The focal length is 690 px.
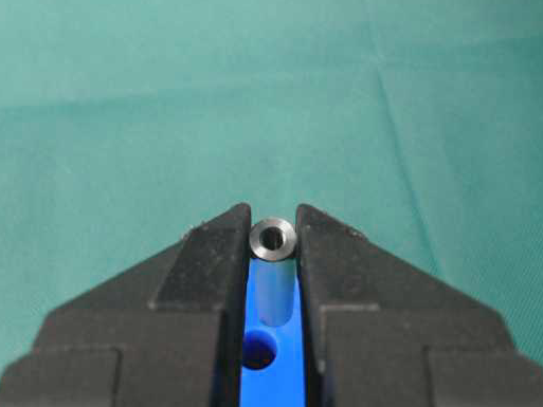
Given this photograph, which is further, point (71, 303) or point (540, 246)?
point (540, 246)

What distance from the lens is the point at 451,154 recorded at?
31.6 centimetres

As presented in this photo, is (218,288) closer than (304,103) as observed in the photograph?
Yes

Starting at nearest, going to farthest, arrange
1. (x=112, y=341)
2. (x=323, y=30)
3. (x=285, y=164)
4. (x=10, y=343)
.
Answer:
1. (x=112, y=341)
2. (x=10, y=343)
3. (x=285, y=164)
4. (x=323, y=30)

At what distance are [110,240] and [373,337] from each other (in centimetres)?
22.3

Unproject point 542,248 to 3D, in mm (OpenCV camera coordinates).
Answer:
(115, 19, 291)

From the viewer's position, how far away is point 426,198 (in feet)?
1.00

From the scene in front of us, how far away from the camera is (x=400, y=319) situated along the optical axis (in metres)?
0.09

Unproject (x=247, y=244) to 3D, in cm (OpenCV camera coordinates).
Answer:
(-0.5, 0.8, 14.1)

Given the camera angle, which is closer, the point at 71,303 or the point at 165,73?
the point at 71,303

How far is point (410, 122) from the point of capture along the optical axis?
12.85 inches

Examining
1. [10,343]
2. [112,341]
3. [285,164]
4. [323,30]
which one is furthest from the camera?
[323,30]

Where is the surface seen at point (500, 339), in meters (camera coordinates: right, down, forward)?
(0.029, 0.017, 0.087)

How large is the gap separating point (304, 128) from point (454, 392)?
252 mm

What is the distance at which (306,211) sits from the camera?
14.3 cm

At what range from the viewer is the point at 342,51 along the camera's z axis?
0.35m

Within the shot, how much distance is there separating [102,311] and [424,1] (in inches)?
12.50

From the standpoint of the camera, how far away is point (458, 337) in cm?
8.8

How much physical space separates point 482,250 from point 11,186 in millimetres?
209

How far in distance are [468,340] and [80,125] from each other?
0.892 ft

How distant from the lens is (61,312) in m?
0.09

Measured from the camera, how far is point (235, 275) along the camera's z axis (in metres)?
0.12
